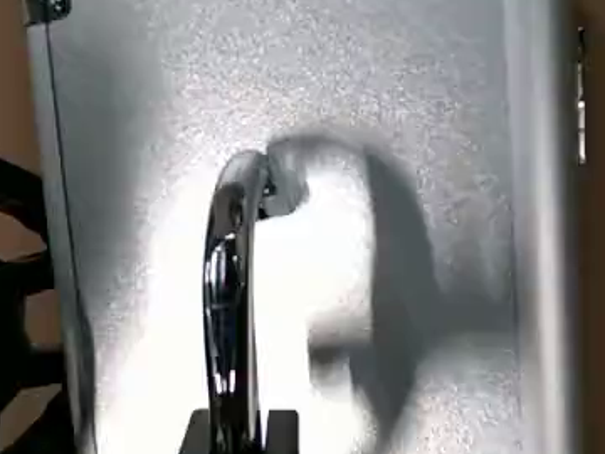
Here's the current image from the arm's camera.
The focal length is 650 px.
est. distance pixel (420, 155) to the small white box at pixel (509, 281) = Not in the image
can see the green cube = False
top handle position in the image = (229, 293)
